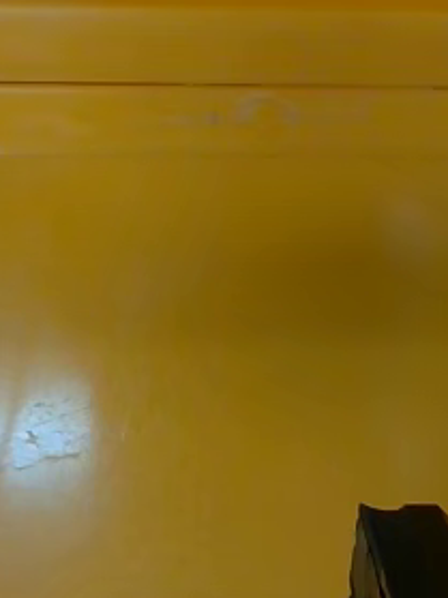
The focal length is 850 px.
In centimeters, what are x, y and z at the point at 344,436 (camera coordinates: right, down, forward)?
(3.8, 4.3, 28.8)

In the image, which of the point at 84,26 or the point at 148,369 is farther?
the point at 148,369

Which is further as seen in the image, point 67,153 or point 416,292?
point 416,292

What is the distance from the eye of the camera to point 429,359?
277mm

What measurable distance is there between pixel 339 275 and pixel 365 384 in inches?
1.60

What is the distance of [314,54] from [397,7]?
0.019 meters

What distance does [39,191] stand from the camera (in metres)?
0.234

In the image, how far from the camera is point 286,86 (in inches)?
6.30

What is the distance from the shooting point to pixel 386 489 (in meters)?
0.302

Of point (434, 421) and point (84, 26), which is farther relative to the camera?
point (434, 421)

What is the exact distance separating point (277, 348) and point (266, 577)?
0.093 meters

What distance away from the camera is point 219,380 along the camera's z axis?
272 millimetres

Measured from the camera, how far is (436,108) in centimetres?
16.5

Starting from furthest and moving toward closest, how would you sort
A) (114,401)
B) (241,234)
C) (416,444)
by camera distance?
1. (416,444)
2. (114,401)
3. (241,234)

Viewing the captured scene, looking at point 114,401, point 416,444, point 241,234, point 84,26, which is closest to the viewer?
point 84,26

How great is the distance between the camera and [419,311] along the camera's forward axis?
0.268 m

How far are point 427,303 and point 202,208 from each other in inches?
3.03

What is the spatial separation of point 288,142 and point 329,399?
13.2 cm

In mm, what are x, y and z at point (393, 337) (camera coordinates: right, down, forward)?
(52, 11, 271)

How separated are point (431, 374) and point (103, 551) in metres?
0.125

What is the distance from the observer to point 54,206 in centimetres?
23.7

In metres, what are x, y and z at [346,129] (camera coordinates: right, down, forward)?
(0.024, -0.033, 0.165)

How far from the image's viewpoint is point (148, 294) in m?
0.254
